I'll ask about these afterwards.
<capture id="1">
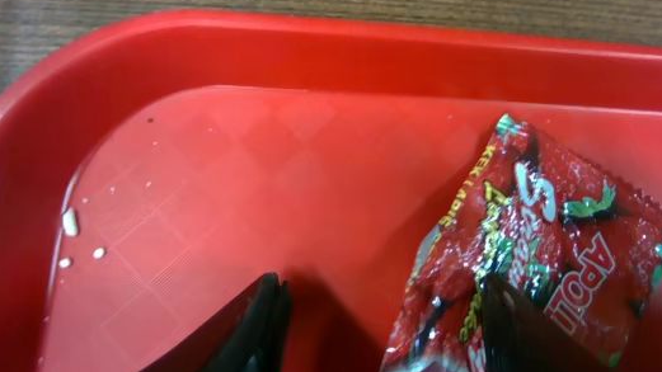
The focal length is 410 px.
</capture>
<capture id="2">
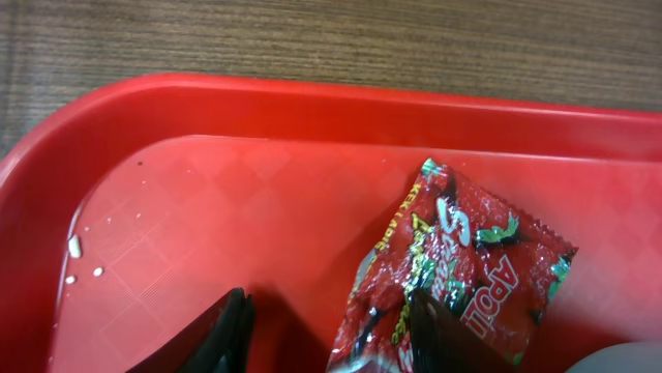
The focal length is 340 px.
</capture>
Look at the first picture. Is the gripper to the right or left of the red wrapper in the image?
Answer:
left
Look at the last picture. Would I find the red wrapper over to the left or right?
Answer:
right
